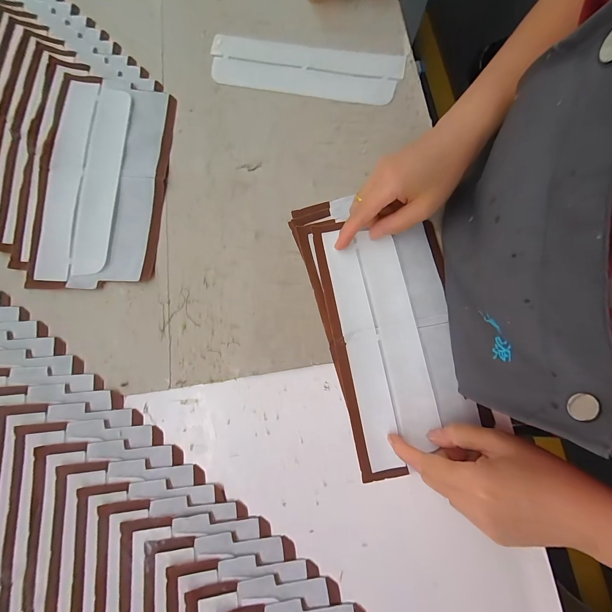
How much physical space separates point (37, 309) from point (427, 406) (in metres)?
0.39

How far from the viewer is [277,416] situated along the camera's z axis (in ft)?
0.88

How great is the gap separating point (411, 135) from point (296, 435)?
33.6 centimetres

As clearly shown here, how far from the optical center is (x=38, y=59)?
32.4 centimetres

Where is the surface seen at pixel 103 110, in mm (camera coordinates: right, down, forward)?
(-228, -220, 321)

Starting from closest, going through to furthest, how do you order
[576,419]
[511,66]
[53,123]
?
[576,419], [511,66], [53,123]

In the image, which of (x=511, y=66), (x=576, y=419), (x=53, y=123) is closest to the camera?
(x=576, y=419)

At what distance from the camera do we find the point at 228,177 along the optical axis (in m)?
0.31

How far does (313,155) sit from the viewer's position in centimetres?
31.6

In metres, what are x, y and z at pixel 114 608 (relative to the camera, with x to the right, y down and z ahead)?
(-0.153, 0.242, 0.228)

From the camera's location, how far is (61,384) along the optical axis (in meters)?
0.27

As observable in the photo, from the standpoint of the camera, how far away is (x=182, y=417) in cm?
26.8

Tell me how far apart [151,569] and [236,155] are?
0.40 meters

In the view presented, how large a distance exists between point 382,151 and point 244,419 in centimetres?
31.5

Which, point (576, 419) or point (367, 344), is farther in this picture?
point (367, 344)

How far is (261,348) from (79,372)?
175mm

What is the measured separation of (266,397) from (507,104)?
1.041 feet

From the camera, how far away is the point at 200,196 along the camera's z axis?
12.18 inches

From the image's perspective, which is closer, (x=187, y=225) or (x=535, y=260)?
(x=535, y=260)

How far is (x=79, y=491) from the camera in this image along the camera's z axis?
0.804 feet

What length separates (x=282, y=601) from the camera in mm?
236

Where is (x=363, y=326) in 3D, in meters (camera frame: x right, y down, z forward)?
(0.055, 0.019, 0.273)

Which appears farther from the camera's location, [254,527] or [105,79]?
[105,79]
